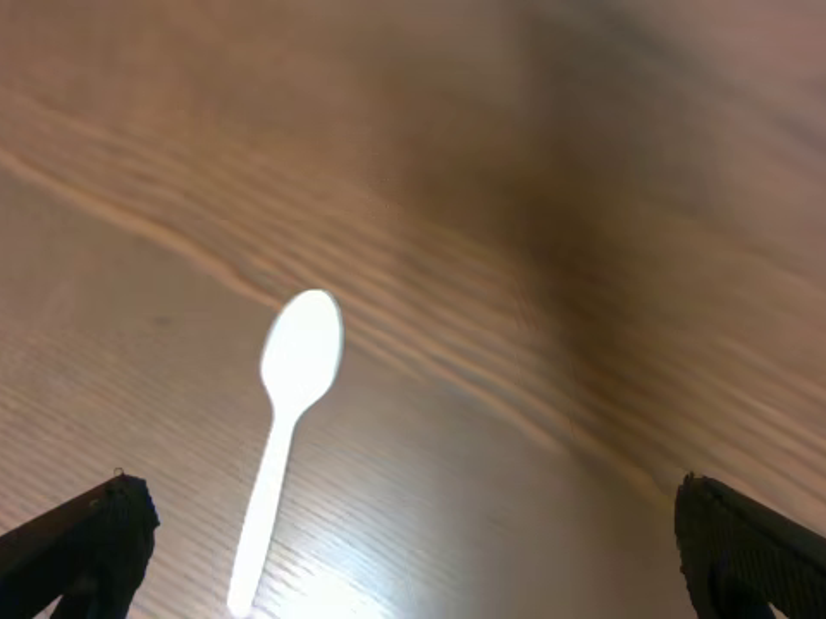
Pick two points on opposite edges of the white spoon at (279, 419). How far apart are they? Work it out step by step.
True size ~ 14.5 cm
Endpoints: (235, 553), (323, 290)
Apparent size = sqrt((323 - 235)**2 + (553 - 290)**2) = 277 px
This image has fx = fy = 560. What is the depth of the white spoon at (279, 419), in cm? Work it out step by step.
Depth = focal length * true size / apparent size = 560 * 14.5 / 277 = 29.3 cm
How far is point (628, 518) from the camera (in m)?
0.287
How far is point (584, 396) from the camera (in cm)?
29.5
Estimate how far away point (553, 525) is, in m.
0.288
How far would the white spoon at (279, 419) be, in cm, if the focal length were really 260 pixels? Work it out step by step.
Depth = focal length * true size / apparent size = 260 * 14.5 / 277 = 13.6 cm
